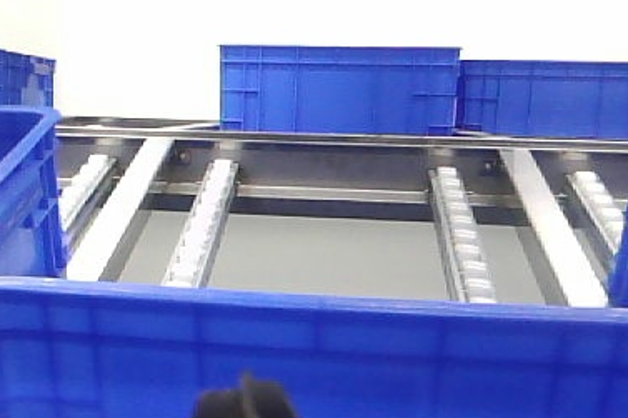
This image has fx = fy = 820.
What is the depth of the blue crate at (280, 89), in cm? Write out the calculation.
Physical size ≈ 41.2 cm
Edge pixels: (221, 88), (454, 91)
Apparent size = √((454 − 221)² + (91 − 88)²) = 233 px
Depth = focal length × physical size ÷ apparent size = 820 × 41.2 ÷ 233 = 145.0 cm
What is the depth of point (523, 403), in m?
0.476
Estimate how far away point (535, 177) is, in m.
1.021
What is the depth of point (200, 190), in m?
1.073
